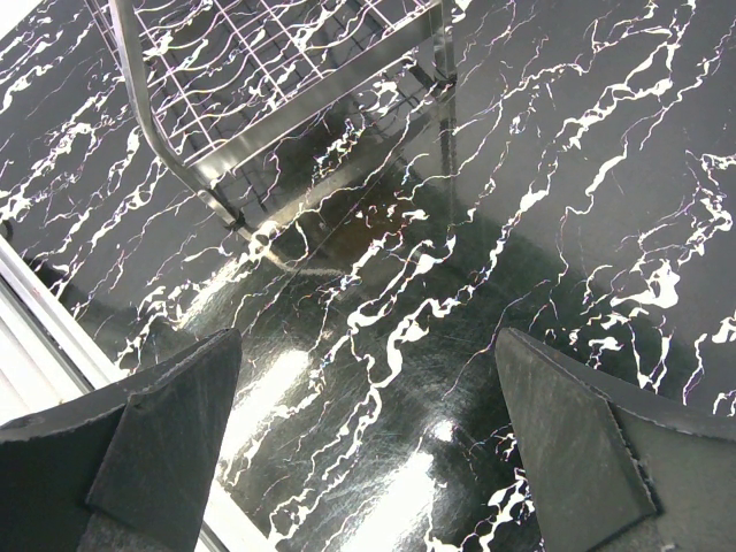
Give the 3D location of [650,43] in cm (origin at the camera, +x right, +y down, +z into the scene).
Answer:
(26.4, -22.6, 42.3)

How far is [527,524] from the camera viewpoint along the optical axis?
0.319 m

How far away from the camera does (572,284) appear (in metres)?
0.367

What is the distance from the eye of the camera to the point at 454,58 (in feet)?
1.515

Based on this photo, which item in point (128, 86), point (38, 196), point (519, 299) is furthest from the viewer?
point (38, 196)

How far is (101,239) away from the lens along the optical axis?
1.557ft

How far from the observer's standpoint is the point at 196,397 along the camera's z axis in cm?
11.1

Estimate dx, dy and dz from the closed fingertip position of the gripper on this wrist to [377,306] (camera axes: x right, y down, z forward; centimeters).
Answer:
(0.6, 0.3, 24.4)

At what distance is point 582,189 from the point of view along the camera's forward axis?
39.1cm

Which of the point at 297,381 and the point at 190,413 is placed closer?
the point at 190,413

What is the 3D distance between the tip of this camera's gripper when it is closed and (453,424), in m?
0.231

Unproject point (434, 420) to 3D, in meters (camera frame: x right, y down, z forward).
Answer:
(0.049, 0.110, 0.355)

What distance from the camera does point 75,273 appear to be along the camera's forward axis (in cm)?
46.8

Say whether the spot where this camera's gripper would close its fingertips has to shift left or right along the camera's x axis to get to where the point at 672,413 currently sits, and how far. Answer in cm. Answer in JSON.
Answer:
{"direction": "right", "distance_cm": 5.4}

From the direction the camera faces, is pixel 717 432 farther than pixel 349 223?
No

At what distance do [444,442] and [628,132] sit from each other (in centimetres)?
31.5

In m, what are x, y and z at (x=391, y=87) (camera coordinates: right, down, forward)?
(0.020, -0.200, 0.465)

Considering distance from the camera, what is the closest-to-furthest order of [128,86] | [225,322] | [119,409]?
[119,409]
[128,86]
[225,322]

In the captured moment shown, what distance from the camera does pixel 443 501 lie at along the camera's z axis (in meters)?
0.335

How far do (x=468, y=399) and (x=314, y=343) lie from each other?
0.452 feet

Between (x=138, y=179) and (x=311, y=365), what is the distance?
29.3 centimetres

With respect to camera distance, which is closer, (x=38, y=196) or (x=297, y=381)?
(x=297, y=381)

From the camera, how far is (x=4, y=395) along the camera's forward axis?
43.8cm

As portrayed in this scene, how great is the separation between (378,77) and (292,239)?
0.649 ft

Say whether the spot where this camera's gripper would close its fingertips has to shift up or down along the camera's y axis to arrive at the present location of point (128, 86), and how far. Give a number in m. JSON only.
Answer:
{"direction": "up", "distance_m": 0.144}

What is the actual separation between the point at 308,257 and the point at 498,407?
0.211m

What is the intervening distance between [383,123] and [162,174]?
0.804ft
